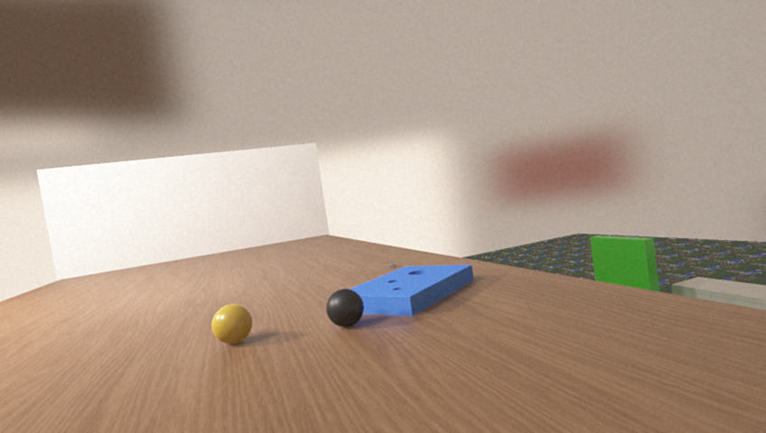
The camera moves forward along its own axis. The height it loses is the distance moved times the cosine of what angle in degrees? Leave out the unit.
87
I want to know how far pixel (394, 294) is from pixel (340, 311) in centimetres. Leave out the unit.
7.6
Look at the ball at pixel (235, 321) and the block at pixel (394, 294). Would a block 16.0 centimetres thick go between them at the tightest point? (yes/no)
no
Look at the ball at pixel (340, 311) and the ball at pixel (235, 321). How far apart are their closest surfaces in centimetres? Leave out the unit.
8.6
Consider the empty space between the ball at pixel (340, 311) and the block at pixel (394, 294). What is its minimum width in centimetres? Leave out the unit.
2.4
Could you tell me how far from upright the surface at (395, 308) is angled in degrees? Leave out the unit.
0
